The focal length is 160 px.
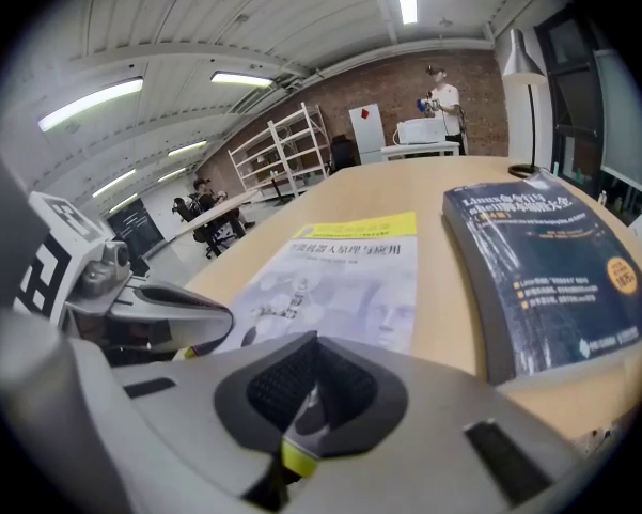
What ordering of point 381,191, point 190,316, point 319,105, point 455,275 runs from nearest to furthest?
point 190,316, point 455,275, point 381,191, point 319,105

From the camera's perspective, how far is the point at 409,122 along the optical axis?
4.137ft

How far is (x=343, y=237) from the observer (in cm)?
24.2

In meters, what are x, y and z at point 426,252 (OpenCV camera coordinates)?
(0.125, -0.005, 0.172)

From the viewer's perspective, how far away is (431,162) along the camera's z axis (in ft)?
1.755

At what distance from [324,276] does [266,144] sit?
519.4cm

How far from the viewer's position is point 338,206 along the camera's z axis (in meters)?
0.377

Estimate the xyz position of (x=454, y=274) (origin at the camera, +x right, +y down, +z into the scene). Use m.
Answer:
(0.134, 0.017, 0.135)

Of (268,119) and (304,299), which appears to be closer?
(304,299)

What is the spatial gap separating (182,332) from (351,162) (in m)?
3.658

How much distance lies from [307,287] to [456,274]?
0.158 m

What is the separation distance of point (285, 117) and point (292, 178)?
1732mm

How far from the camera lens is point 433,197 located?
283 mm

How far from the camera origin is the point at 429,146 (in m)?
1.208

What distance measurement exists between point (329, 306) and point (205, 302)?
0.418 ft

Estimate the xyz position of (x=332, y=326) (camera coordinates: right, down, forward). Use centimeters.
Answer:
(1.0, 6.0, 13.2)

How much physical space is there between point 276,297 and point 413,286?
14.7cm

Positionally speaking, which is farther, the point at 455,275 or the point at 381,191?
the point at 381,191

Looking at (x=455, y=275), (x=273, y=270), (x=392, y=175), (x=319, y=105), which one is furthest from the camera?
(x=319, y=105)

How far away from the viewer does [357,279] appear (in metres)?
0.169

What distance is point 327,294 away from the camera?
0.534 feet

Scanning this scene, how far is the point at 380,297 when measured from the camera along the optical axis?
142 mm

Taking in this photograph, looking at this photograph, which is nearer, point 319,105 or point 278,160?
point 319,105
